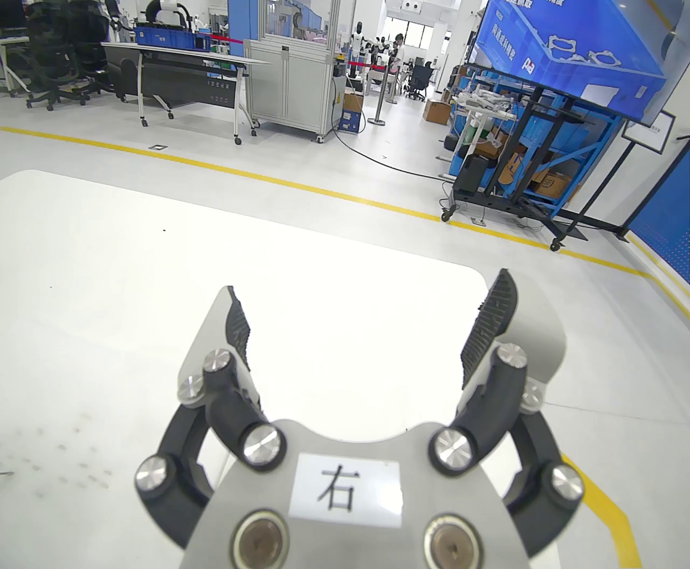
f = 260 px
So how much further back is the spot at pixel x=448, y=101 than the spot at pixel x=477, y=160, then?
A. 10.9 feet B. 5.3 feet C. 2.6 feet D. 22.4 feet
A. 10.9 feet
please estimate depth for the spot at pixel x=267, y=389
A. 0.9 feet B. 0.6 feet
A. 0.9 feet
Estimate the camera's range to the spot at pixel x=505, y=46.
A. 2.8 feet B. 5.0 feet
B. 5.0 feet
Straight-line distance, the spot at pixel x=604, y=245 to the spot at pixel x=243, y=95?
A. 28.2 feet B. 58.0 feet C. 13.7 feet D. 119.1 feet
C. 13.7 feet
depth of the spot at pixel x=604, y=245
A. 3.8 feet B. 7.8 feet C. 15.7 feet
B. 7.8 feet
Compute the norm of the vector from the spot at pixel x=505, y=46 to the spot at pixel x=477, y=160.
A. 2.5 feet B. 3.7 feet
A. 2.5 feet
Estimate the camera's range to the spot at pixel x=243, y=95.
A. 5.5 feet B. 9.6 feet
B. 9.6 feet
